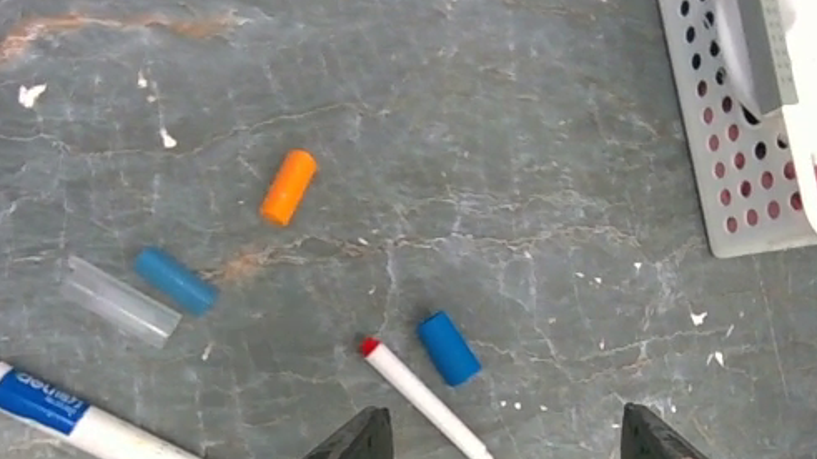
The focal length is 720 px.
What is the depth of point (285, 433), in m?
0.289
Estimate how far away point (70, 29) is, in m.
0.270
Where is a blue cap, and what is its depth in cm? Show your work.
Position in the image: (450, 348)
Edges: (426, 317), (467, 379)
Apparent size = sqrt((467 - 426)**2 + (379 - 317)**2) = 74 px
Physical size ~ 3.2 cm
Distance = focal length * physical size / apparent size = 720 * 3.2 / 74 = 31.1 cm
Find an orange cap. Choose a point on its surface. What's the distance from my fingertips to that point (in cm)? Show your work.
Where the fingertips would meet: at (504, 423), depth ~ 14.9 cm
Orange cap: at (288, 187), depth ~ 29.1 cm
Ahead = object depth - fingertip depth = 29.1 - 14.9 = 14.2 cm
Right of the fingertips ~ -8.9 cm
Down from the fingertips ~ -7.8 cm
Distance = sqrt(ahead**2 + right**2 + down**2) = sqrt(14.2**2 + (-8.9)**2 + (-7.8)**2) = 18.5 cm
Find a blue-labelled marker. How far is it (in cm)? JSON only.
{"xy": [80, 423], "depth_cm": 24.6}
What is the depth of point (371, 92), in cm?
32.0
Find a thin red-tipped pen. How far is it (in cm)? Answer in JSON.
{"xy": [430, 408], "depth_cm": 30.8}
